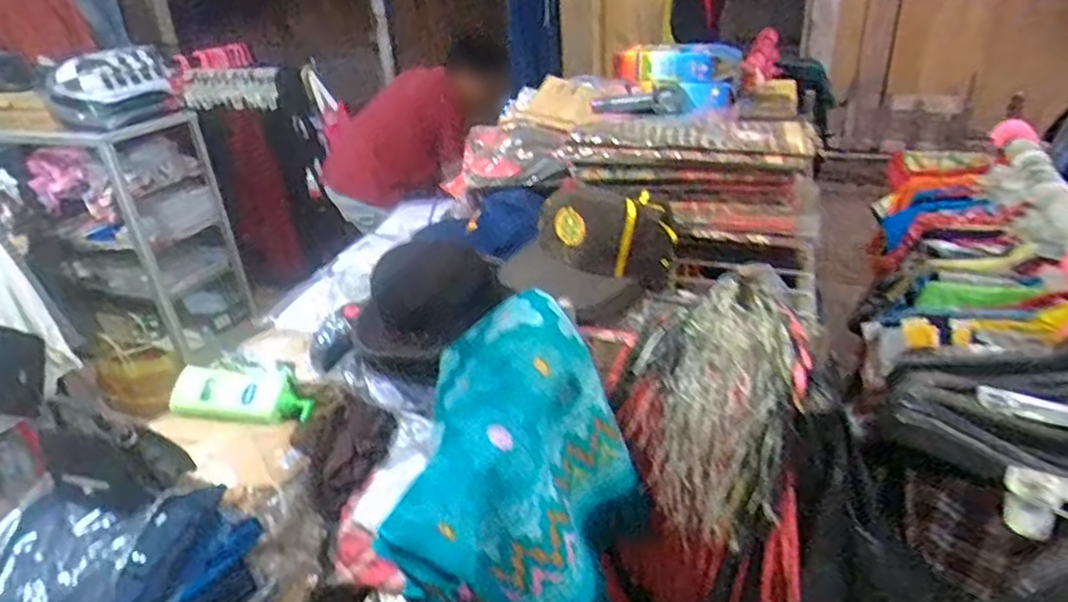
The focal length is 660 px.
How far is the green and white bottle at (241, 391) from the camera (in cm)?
103.5
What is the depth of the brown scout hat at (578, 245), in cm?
85.9
